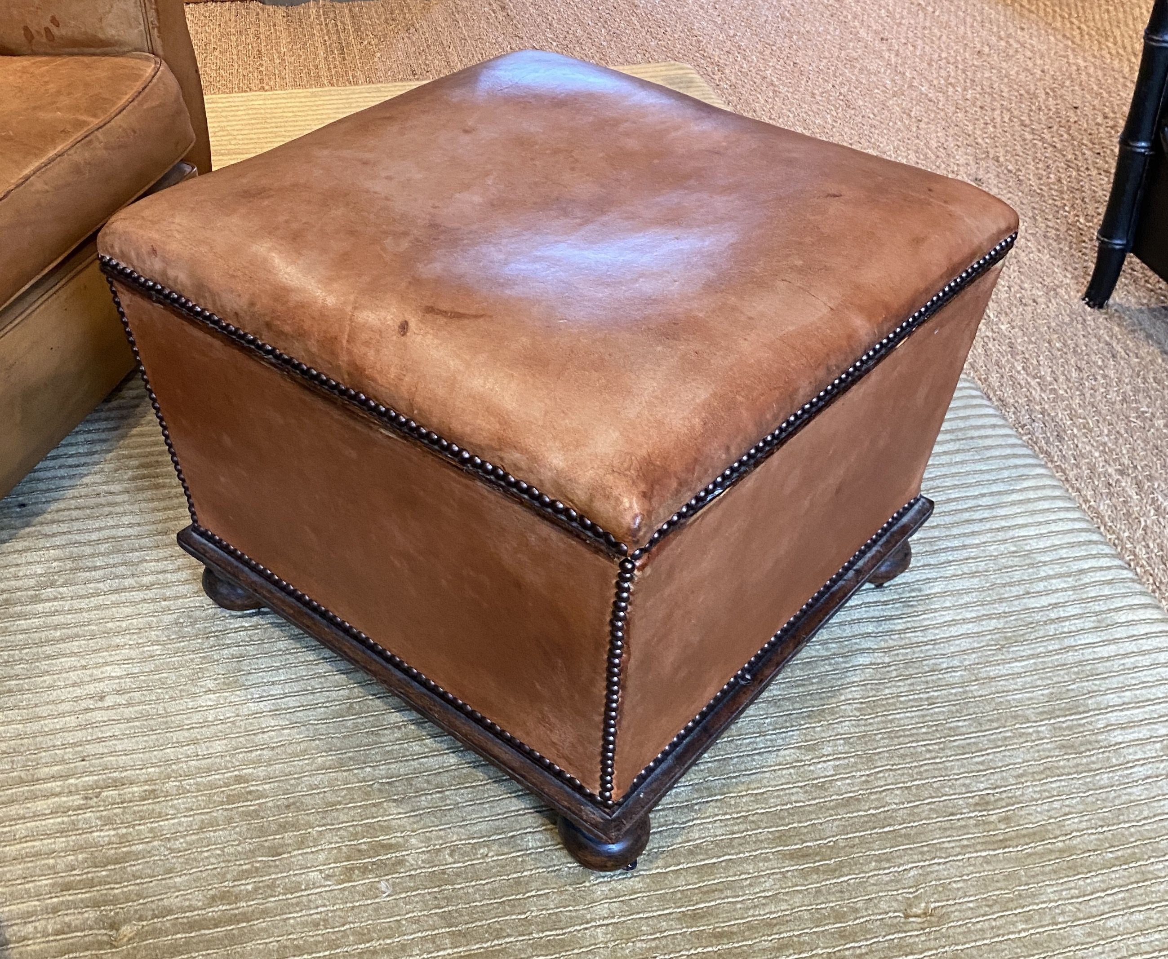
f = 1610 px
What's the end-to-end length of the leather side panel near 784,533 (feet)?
2.0 ft
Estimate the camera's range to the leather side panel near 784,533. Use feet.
4.9 ft
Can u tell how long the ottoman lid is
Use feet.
2.7 ft
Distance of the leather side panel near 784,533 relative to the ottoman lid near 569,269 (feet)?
1.0 ft
